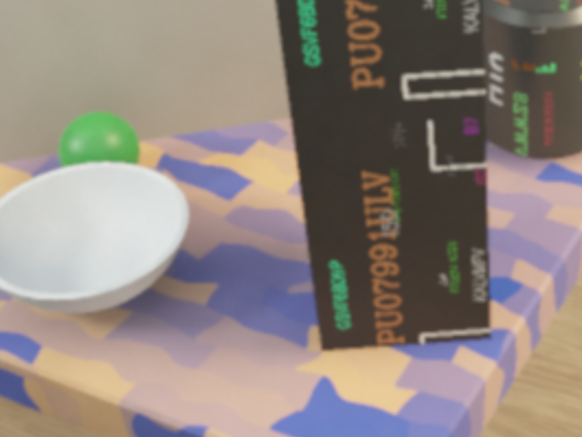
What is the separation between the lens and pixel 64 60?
700mm

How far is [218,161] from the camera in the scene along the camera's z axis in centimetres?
71.5

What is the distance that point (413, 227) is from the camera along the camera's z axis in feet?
1.83

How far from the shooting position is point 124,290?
612mm

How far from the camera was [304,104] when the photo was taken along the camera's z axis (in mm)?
522

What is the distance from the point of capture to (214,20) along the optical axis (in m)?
0.70

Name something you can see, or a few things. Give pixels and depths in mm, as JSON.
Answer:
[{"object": "ball", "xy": [99, 141], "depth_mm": 681}, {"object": "bowl", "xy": [82, 236], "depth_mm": 674}, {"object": "box", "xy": [385, 82], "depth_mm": 515}, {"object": "jar", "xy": [550, 36], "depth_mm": 636}]

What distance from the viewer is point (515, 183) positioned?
67.7cm

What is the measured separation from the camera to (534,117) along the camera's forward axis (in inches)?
26.23
